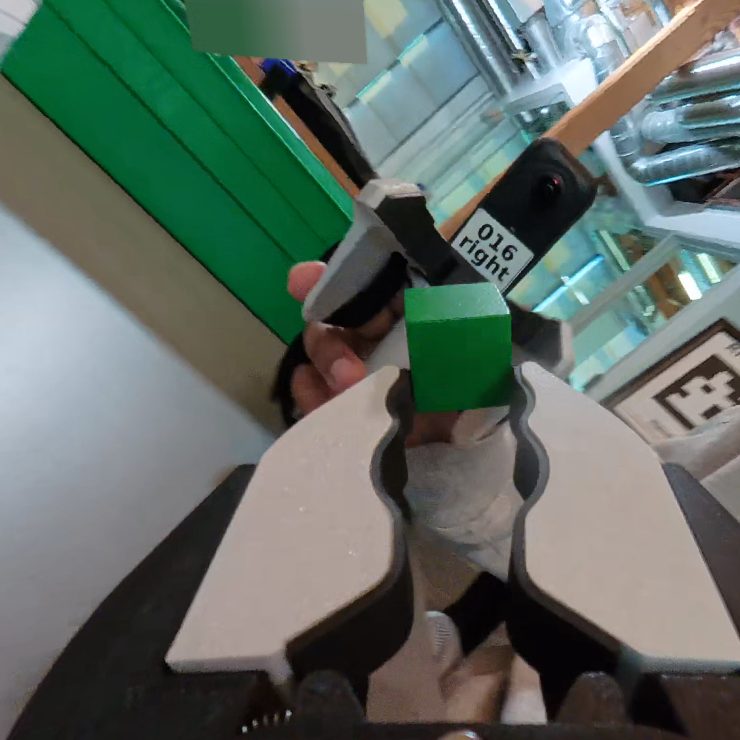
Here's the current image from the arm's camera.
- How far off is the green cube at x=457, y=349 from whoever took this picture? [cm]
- 12.6 cm
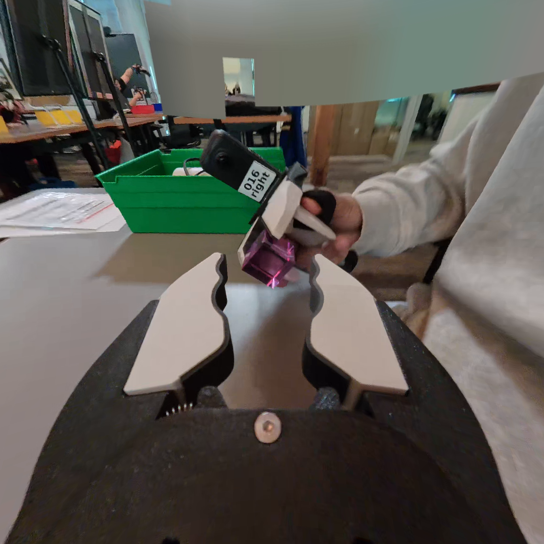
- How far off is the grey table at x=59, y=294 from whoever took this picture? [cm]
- 28.9 cm
